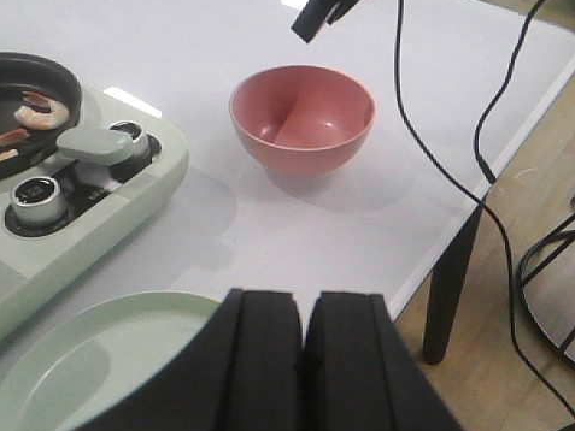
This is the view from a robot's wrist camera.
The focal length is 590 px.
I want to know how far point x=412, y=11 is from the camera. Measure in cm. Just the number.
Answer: 79.8
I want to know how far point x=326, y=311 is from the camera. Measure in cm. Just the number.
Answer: 10.4
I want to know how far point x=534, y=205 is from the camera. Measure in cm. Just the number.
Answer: 163.9
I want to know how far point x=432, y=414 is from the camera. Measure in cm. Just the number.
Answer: 7.8
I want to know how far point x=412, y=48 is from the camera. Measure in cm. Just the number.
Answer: 72.9
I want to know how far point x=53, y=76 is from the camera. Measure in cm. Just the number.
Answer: 53.9
